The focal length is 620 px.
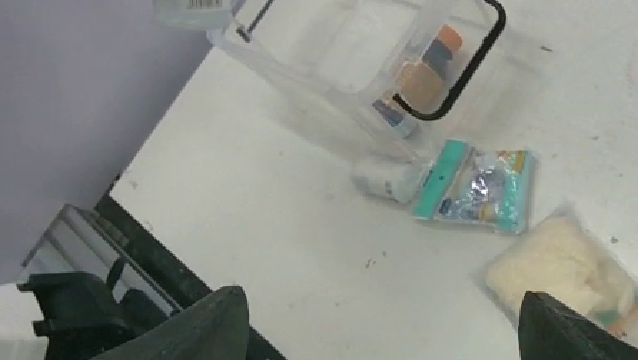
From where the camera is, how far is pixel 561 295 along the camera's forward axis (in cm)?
40.3

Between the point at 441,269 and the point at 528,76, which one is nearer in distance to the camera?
the point at 441,269

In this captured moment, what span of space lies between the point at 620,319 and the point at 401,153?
232 mm

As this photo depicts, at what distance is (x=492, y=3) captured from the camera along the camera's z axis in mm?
500

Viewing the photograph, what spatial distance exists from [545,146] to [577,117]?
0.110 ft

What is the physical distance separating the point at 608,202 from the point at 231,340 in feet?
1.256

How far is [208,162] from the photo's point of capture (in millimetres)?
701

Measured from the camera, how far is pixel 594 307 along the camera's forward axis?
0.391 m

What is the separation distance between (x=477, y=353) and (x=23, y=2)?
56.6cm

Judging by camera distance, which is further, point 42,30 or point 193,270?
point 42,30

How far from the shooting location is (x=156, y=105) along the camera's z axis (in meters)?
0.816

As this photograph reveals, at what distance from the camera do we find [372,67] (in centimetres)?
62.5

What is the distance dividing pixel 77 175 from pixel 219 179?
0.705 ft

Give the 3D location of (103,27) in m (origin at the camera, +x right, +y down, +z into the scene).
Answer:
(-0.237, -0.169, 0.740)

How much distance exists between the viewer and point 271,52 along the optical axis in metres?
0.719

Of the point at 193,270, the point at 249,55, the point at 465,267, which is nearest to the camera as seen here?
the point at 465,267

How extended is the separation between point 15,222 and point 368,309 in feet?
1.544

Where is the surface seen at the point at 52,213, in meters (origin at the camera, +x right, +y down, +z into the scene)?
(-0.318, 0.042, 0.789)

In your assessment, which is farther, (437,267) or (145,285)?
(145,285)

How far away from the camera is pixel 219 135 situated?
2.326ft

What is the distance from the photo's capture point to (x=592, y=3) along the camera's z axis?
51.8 centimetres

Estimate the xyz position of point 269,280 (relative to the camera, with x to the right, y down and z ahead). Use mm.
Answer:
(-44, 94, 583)

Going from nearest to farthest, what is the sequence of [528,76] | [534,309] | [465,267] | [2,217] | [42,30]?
[534,309]
[465,267]
[528,76]
[42,30]
[2,217]
